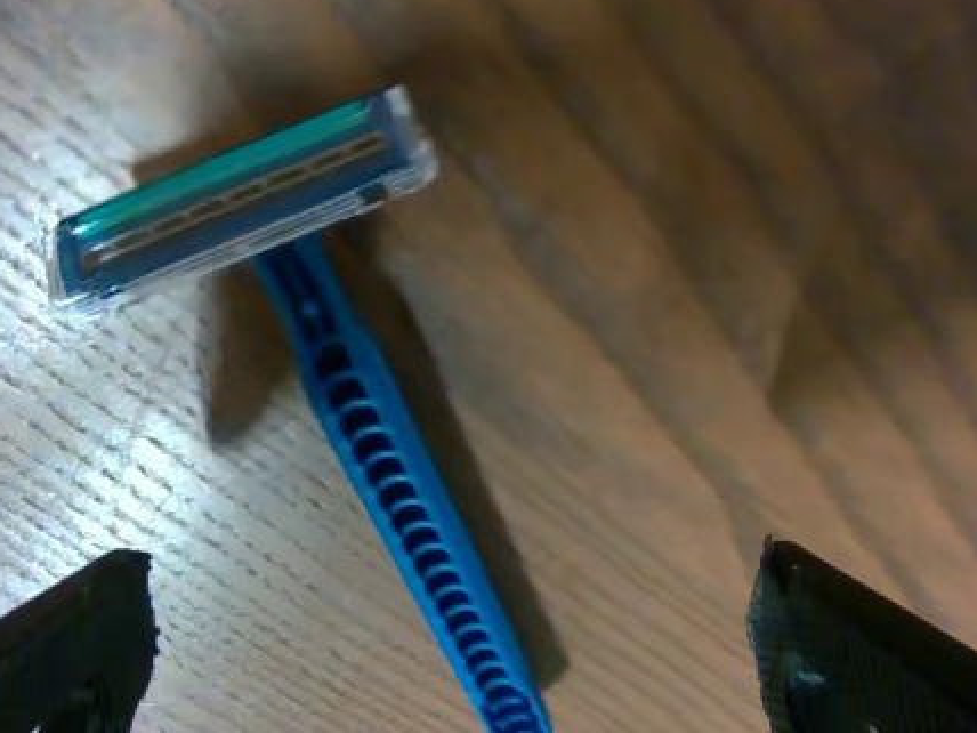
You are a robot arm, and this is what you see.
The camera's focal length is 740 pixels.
Query: Please report the distance between the lens and the razor @ (352,400). Roughly is fine.
Result: approx. 4 inches
Query: Left or right: which way must the jaws travel to line up with the razor @ (352,400)?
Result: left
Query: Which vertical adjustment, up or down in the camera picture, aims the jaws straight at the razor @ (352,400)?
Result: up
